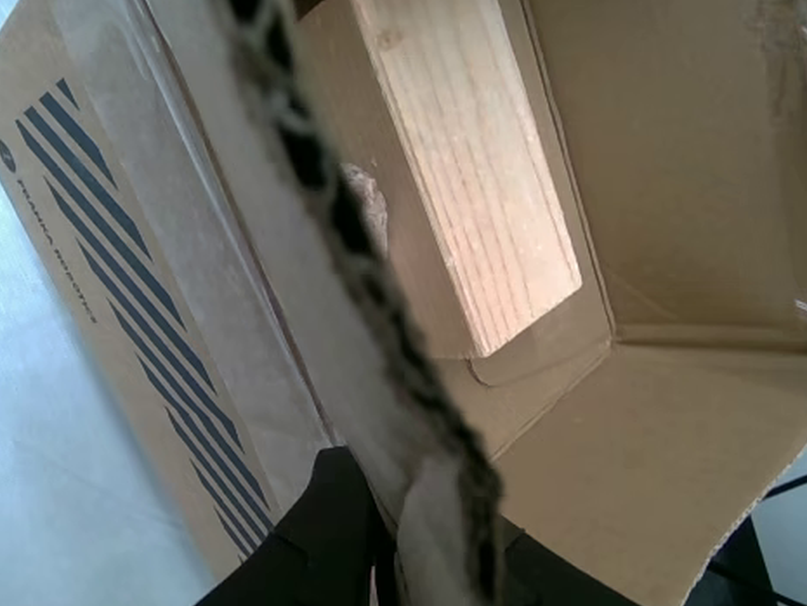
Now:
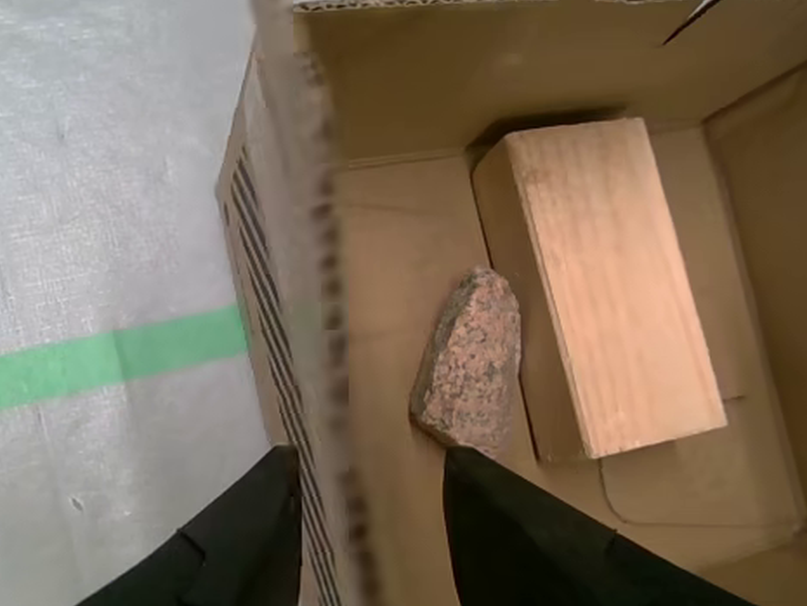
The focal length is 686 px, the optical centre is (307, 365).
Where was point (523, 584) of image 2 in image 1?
on the gripper
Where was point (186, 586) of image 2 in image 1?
on the gripper
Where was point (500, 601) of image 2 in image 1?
on the gripper
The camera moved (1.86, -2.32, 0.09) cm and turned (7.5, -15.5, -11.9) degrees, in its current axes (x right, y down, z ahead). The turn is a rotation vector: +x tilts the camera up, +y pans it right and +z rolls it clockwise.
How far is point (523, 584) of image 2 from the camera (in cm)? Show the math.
Same point in image 1: it moves with the camera, so can't triangulate
Depth by eye ≈ 7.5 cm
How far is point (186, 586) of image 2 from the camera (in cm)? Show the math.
Same point in image 1: it moves with the camera, so can't triangulate
Depth by eye ≈ 6.2 cm
